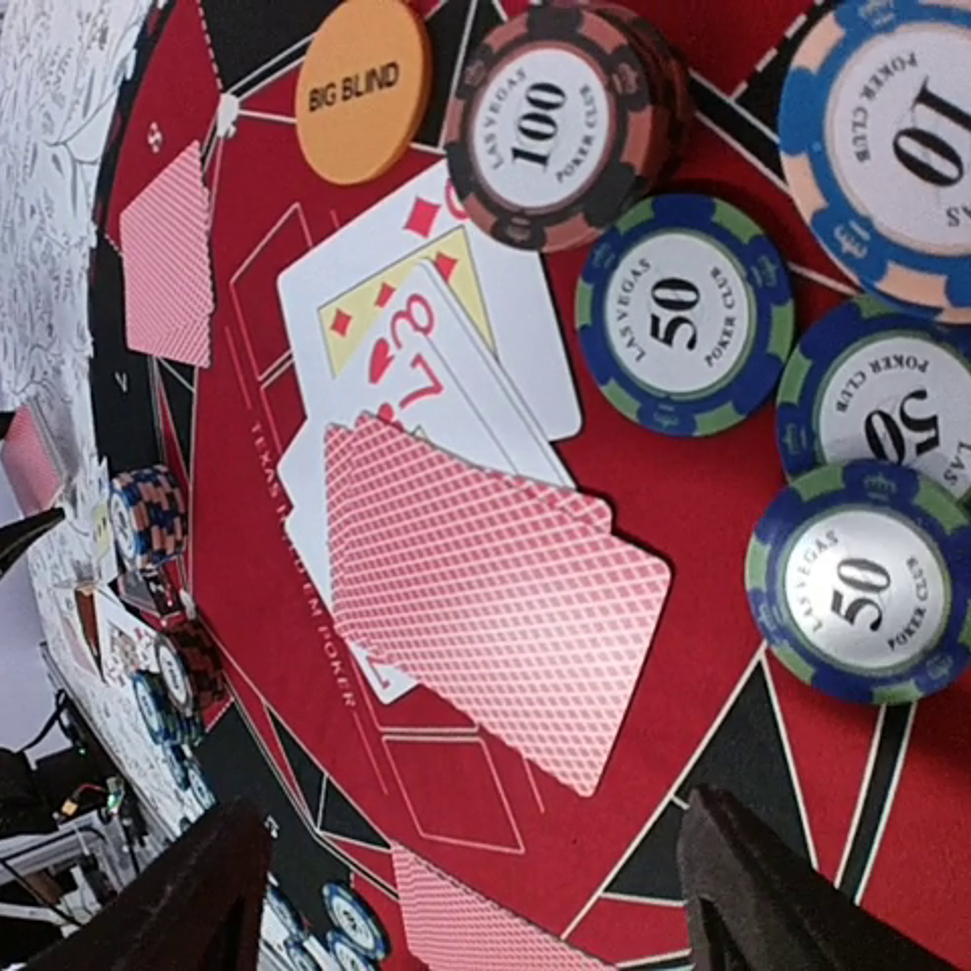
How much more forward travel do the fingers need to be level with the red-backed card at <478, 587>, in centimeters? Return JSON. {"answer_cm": 6.6}
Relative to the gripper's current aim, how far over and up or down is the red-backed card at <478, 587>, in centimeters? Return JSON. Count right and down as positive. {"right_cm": 0.3, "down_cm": 0.0}
